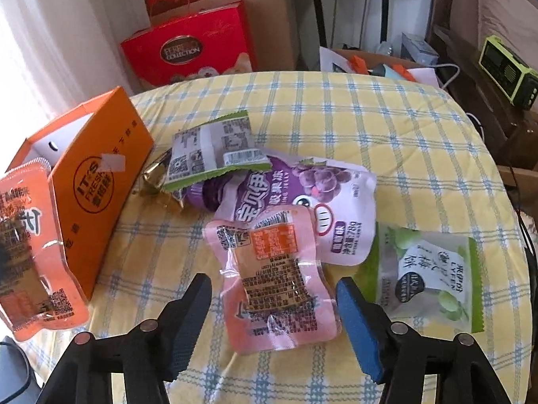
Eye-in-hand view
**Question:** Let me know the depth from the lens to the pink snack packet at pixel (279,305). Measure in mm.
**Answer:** 115 mm

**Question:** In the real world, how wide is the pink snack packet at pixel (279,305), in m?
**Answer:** 0.051 m

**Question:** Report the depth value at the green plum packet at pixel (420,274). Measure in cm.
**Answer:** 10.5 cm

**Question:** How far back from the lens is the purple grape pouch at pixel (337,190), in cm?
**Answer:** 13.1 cm

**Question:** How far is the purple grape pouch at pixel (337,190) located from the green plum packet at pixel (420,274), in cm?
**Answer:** 6.5 cm

